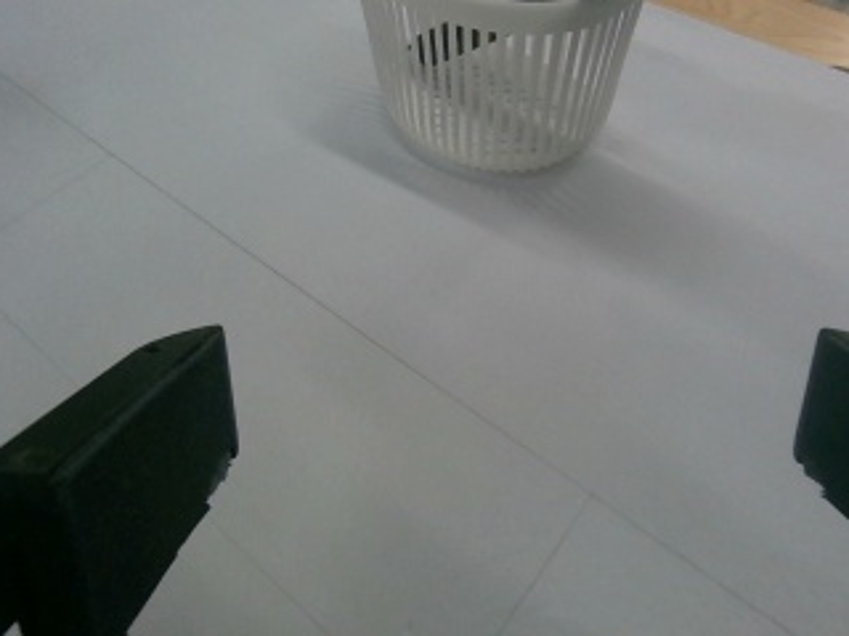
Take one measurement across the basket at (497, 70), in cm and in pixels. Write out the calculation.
Actual span ~ 11.4 cm
Edges: (380, 86), (614, 86)
Apparent span = 614 - 380 = 234 px
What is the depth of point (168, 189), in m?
0.30
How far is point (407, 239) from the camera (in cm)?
27.6
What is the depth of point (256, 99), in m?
0.34
